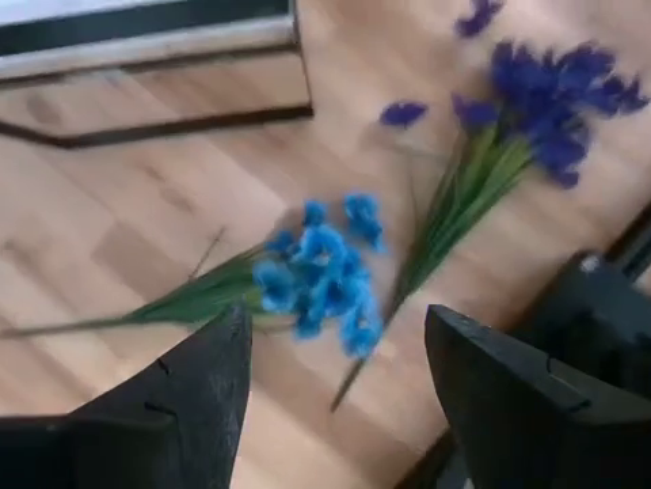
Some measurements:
Looking at the blue flowers seen at (323, 277) and the spot at (209, 186), what sits nearer the lens is the blue flowers seen at (323, 277).
Looking at the spot at (105, 243) and the spot at (305, 317), what sits nearer the lens is the spot at (305, 317).
As the crow flies, the spot at (350, 209) to the blue flowers seen at (323, 277) is 0.075 m.
The 3D distance between the spot at (594, 38) and the spot at (105, 243) comes to 0.393 m.
The depth of the spot at (160, 174) is 0.334 m.
